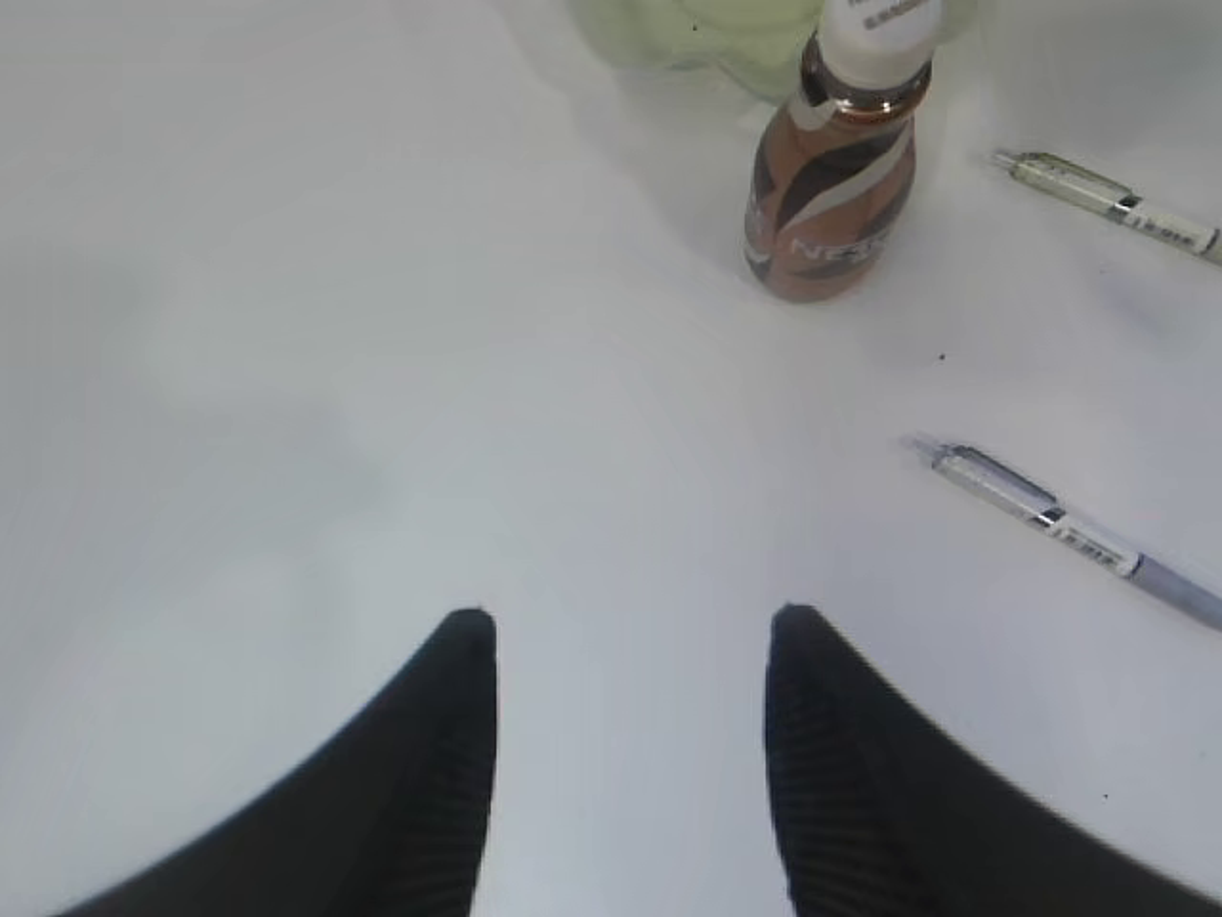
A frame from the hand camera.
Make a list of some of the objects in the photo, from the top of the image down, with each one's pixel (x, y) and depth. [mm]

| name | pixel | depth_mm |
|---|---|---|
| brown bottle | [833, 176] | 303 |
| gray pen | [1054, 176] | 399 |
| gray pen | [967, 467] | 377 |

